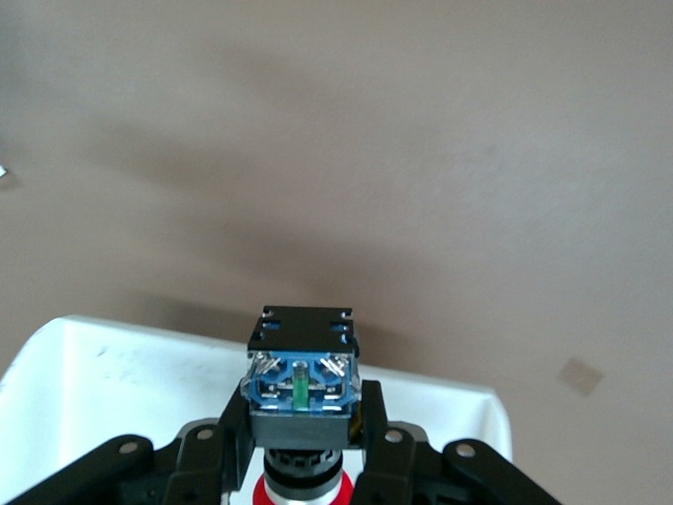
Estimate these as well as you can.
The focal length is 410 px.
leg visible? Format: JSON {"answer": false}
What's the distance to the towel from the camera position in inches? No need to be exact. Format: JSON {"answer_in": null}
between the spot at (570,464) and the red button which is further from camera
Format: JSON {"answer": "spot at (570,464)"}
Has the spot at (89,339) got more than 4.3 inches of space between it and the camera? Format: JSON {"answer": true}
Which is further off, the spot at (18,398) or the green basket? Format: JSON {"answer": null}
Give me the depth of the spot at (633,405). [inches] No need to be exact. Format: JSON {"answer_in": 13}
